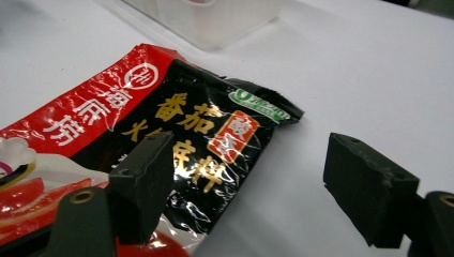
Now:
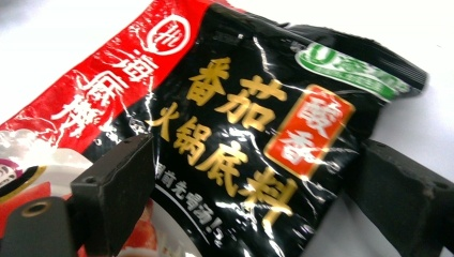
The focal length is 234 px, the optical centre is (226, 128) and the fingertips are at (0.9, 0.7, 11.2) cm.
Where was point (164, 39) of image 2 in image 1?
[138, 78]
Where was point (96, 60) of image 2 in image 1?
[83, 90]
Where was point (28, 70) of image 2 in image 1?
out of view
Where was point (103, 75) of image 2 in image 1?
[90, 102]
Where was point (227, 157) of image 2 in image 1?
[181, 149]
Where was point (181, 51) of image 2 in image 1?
[151, 88]
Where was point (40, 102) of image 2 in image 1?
[32, 118]
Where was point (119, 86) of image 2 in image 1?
[103, 110]
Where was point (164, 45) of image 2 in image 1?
[137, 83]
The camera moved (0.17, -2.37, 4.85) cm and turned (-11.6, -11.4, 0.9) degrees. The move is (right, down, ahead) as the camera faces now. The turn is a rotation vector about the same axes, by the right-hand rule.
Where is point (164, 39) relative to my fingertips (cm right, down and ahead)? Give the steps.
Match in image 1: (138, 78)
Lens distortion: small
With the camera's turn undone = (138, 78) rotated by (11.6, 11.4, -0.9) degrees = (183, 31)
Disparity in x = 183 - 164 = 19 px
Pixels from centre = 183 - 226 = -43 px
Depth = (focal length * move right - pixels from centre * move ahead) / disparity = (234 * 0.17 - (-43) * 4.85) / 19 = (39.78 - (-208.55)) / 19 = 248.33 / 19 = 13.1 cm
Right of the camera = (x - centre x) * depth / focal length = (164 - 226) * 13.1 / 234 = -3.5 cm
Down from the camera = (y - centre y) * depth / focal length = (39 - 128) * 13.1 / 234 = -5.0 cm
From the fingertips = (right, down, depth) - fingertips = (-3.5, -5.0, 13.1) - (0.9, 0.7, 11.2) = (-4.4, -5.7, 1.9) cm
If I closed now, would that point be between the fingertips? no
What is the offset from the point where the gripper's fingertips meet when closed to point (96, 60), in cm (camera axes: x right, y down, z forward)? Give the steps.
Match in image 1: (83, 90)
Lens distortion: small
With the camera's turn undone = (83, 90) rotated by (11.6, 11.4, -0.9) degrees = (135, 47)
Disparity in x = 135 - 96 = 39 px
Pixels from centre = 135 - 226 = -91 px
Depth = (focal length * move right - pixels from centre * move ahead) / disparity = (234 * 0.17 - (-91) * 4.85) / 39 = (39.78 - (-441.35)) / 39 = 481.13 / 39 = 12.3 cm
Right of the camera = (x - centre x) * depth / focal length = (96 - 226) * 12.3 / 234 = -6.8 cm
Down from the camera = (y - centre y) * depth / focal length = (60 - 128) * 12.3 / 234 = -3.6 cm
From the fingertips = (right, down, depth) - fingertips = (-6.8, -3.6, 12.3) - (0.9, 0.7, 11.2) = (-7.7, -4.3, 1.1) cm
If I closed now, would that point be between the fingertips? no
